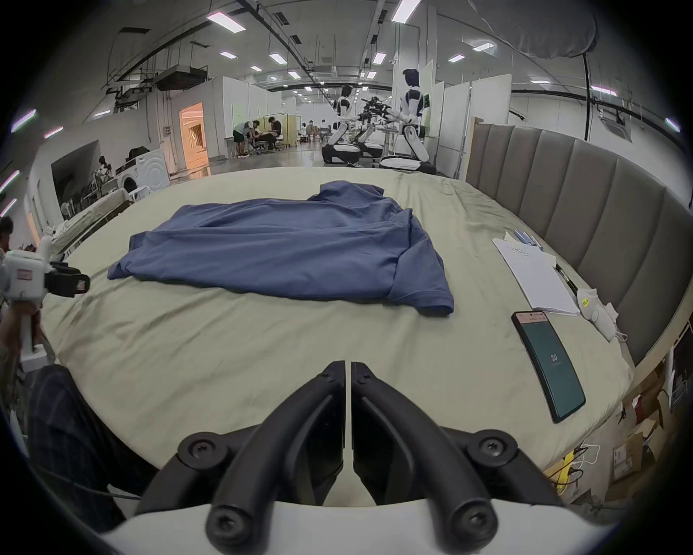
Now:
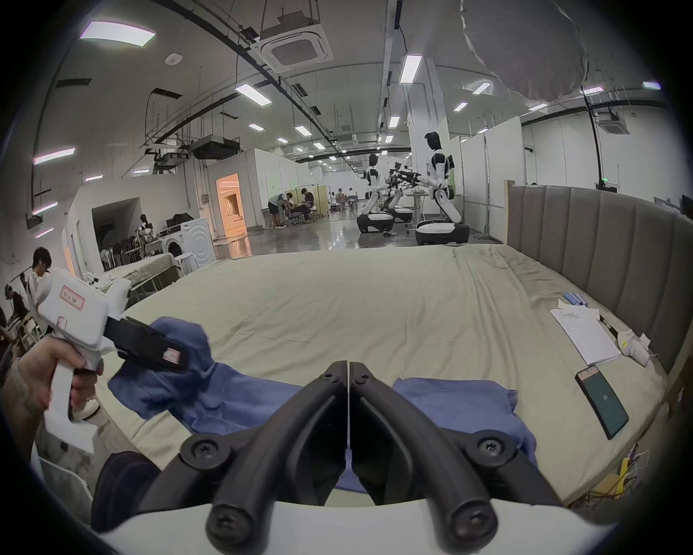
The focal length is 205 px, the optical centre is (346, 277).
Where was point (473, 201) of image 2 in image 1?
[446, 146]
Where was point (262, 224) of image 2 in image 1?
[224, 153]
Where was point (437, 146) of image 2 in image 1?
[415, 84]
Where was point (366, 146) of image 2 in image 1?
[346, 79]
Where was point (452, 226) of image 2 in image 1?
[417, 163]
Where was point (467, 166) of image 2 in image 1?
[447, 111]
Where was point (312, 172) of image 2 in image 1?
[285, 102]
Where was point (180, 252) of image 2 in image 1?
[134, 186]
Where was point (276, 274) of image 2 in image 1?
[209, 189]
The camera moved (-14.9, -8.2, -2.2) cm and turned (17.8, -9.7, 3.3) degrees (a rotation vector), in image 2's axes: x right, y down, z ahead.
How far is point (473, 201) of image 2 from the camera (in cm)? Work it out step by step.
In image 1: (446, 146)
Lens distortion: too large to triangulate
Estimated depth ≈ 327.3 cm
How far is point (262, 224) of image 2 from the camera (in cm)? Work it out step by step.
In image 1: (224, 153)
Lens distortion: too large to triangulate
Estimated depth ≈ 715.5 cm
